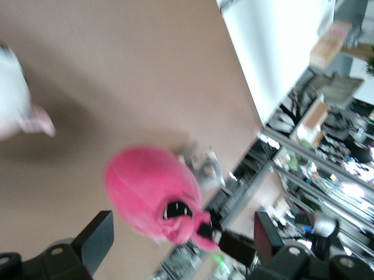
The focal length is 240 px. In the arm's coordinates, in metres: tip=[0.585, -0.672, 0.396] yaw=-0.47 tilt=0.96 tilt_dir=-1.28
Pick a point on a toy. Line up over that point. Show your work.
Toy: at (148, 191)
Where the gripper would land: (16, 60)
Offset right in the image ~ 0.045 m
Offset up in the image ~ -0.141 m
Image right, in the arm's axes = (cos(yaw), sin(yaw)) = (cos(-0.47), sin(-0.47)) = (0.892, -0.453)
Image up, in the arm's axes = (-sin(yaw), cos(yaw)) = (0.453, 0.892)
Move = offset right * image right + offset up * image up = 0.045 * (0.892, -0.453) + (-0.141) * (0.453, 0.892) = (-0.024, -0.146) m
Target = tip + move = (0.585, -0.672) + (-0.024, -0.146) = (0.561, -0.818) m
Length of the move = sqrt((-0.024)**2 + (-0.146)**2) = 0.148 m
Lined up before moving (within 0.02 m)? 0.148 >= 0.02, so no
